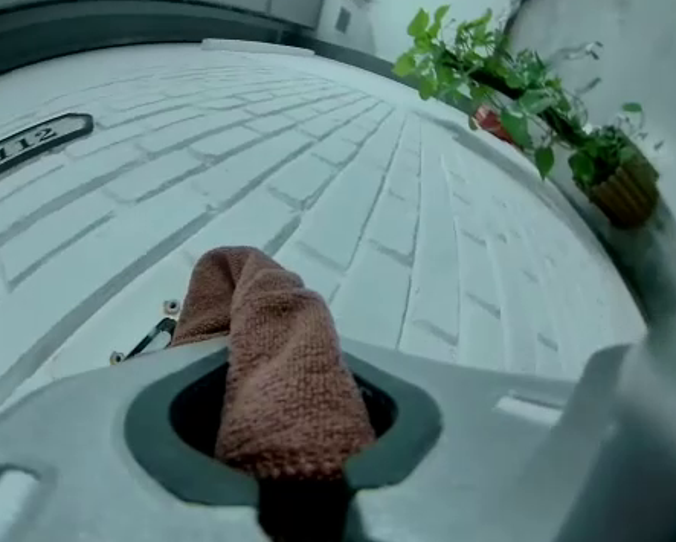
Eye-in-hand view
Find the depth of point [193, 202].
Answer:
18.2 cm
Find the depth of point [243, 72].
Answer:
58.4 cm
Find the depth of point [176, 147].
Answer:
21.8 cm
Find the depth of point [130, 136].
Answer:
19.6 cm
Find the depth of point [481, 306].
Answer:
25.0 cm
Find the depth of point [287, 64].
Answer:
94.7 cm
